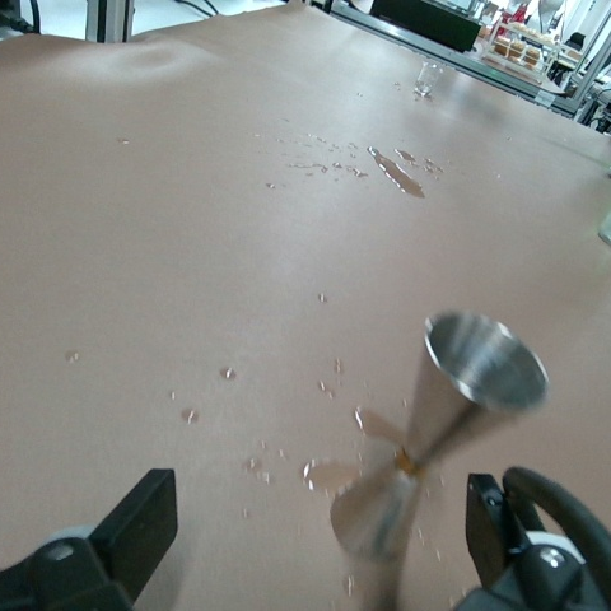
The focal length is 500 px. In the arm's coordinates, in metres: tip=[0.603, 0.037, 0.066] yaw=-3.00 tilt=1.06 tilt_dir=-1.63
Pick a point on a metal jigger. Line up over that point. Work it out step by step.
Metal jigger: at (480, 378)
Spot straight below the gripper: (274, 590)
Offset right in the picture ≈ 0.053 m
Offset up in the picture ≈ 0.043 m
Picture right, in the arm's axes = (cos(yaw), sin(yaw)) = (cos(-3.00), sin(-3.00)) = (-0.990, -0.141)
Picture up, in the arm's axes = (-sin(yaw), cos(yaw)) = (0.141, -0.990)
Move = offset right × picture right + offset up × picture up = 0.053 × (-0.990, -0.141) + 0.043 × (0.141, -0.990) = (-0.046, -0.050) m
Target = tip + move = (0.603, 0.037) + (-0.046, -0.050) = (0.557, -0.013) m
Distance to move = √((-0.046)² + (-0.050)²) = 0.068 m
Lined up before moving (within 0.02 m)? 0.068 ≥ 0.02, so no
